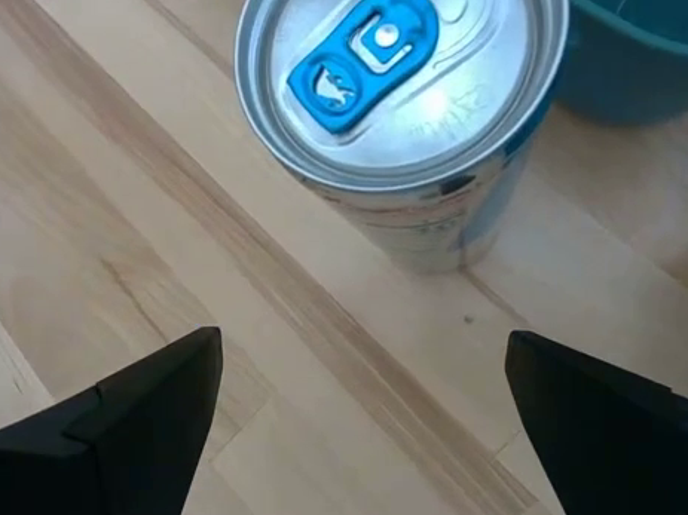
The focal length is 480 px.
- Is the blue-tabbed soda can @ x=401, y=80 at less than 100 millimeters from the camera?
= Yes.
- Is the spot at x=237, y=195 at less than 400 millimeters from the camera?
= Yes.
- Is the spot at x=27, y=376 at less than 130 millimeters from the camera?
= No.
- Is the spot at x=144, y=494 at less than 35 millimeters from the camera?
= No.
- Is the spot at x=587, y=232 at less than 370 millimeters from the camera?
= Yes.
